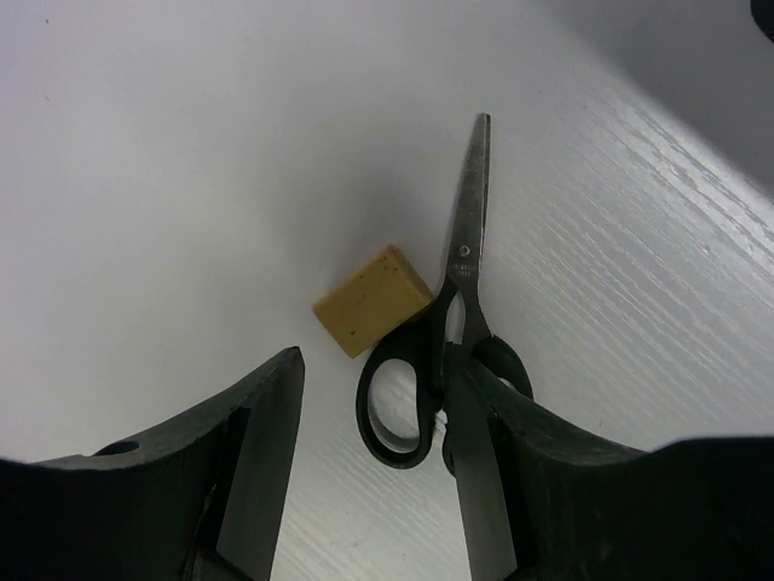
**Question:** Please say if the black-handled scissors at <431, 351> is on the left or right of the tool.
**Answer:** That's right.

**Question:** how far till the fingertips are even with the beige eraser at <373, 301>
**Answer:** That'd be 0.012 m.

